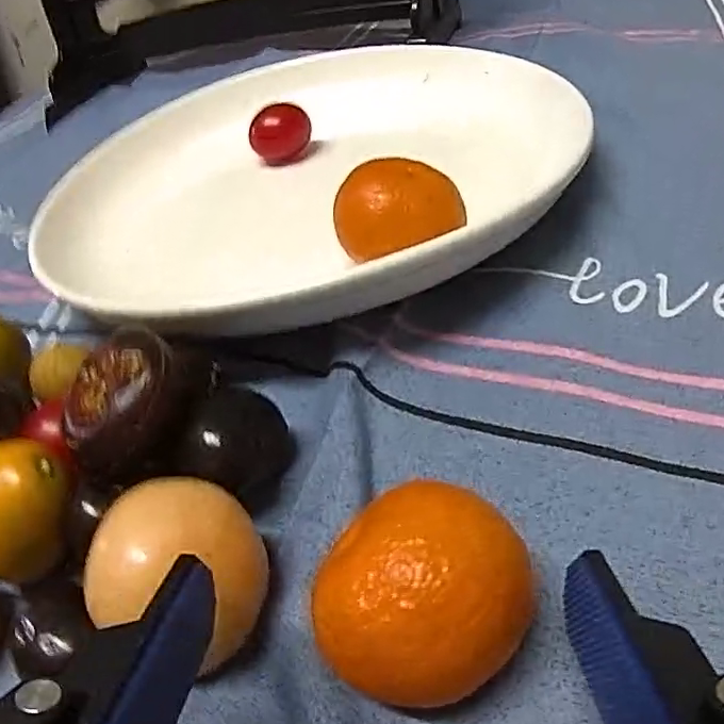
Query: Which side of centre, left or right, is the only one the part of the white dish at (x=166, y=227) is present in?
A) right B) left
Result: B) left
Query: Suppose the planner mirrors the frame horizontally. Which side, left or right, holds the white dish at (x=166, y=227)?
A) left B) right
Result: B) right
